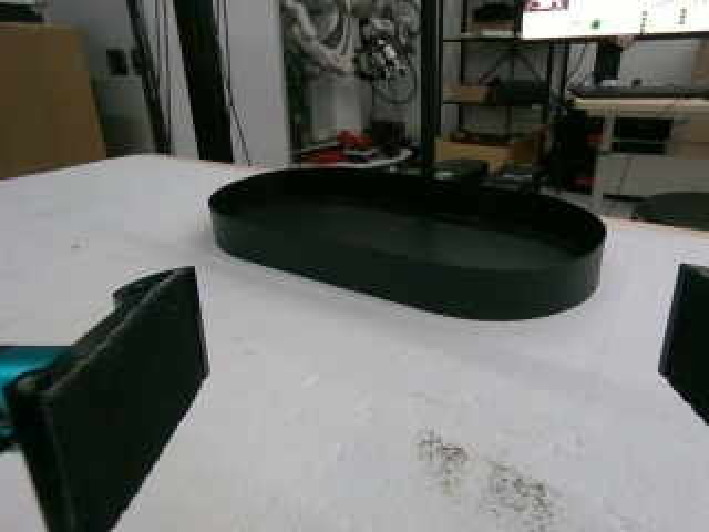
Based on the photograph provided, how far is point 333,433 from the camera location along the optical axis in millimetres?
185

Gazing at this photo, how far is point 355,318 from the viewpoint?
0.859 ft

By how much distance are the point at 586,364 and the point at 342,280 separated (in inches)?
5.58

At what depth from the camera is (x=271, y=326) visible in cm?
25.8

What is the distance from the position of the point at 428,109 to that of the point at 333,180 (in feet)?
0.405

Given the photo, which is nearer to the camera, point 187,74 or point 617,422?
point 617,422

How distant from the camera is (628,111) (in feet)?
3.905

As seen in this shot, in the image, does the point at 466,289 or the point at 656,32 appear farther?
the point at 656,32

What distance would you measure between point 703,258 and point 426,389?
0.241 m

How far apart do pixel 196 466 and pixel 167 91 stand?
1722mm

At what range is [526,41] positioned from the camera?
155.1cm

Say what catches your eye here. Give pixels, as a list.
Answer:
- oval tray (408, 251)

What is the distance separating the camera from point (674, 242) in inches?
13.37

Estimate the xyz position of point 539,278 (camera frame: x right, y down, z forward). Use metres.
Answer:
(0.095, 0.006, 0.241)

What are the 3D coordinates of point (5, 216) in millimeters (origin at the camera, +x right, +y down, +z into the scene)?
(-323, -46, 462)

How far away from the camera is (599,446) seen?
0.170m

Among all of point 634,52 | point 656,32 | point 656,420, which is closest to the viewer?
point 656,420

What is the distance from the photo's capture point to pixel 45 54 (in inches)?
69.36
